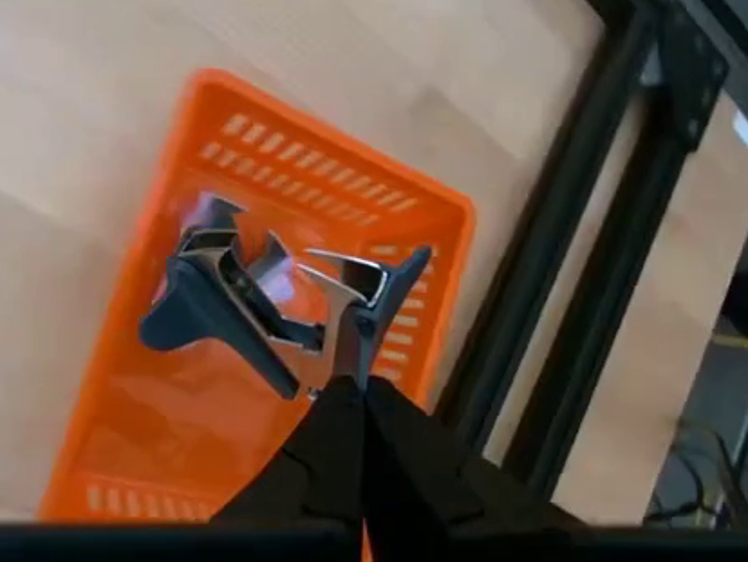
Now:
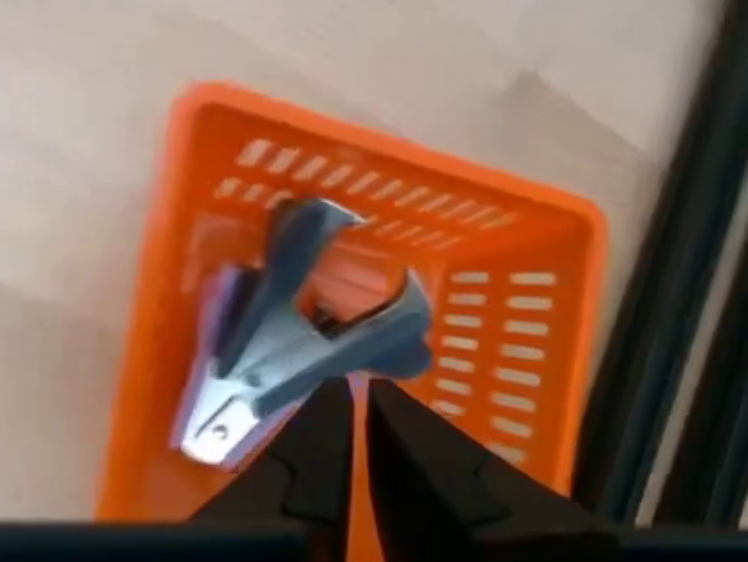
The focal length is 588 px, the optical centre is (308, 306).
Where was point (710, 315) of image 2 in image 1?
[563, 294]
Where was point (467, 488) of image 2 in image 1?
on the gripper
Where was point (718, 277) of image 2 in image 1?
[571, 265]
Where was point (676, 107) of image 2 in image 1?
[548, 130]
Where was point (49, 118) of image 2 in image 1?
[69, 80]
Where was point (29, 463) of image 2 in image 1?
[30, 339]
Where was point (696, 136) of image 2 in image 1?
[560, 154]
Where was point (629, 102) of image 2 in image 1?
[512, 122]
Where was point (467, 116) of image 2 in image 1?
[385, 117]
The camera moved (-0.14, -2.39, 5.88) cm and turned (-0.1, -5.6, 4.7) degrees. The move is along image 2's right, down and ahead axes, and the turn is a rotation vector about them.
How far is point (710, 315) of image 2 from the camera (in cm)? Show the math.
Match in image 1: (563, 294)
Lens distortion: small
With the camera's turn undone = (563, 294) rotated by (0.1, 5.6, -4.7) degrees = (632, 268)
Parallax in x = 632 - 710 = -78 px
Pixels from centre = 632 - 308 = 324 px
Depth = (focal length * move right - pixels from centre * move ahead) / parallax = (588 * (-0.14) - 324 * 5.88) / (-78) = (-82.32 - 1905.12) / (-78) = -1987.44 / (-78) = 25.5 cm
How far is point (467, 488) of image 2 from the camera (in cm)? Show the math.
Match in image 1: it moves with the camera, so can't triangulate
Depth ~ 6.5 cm
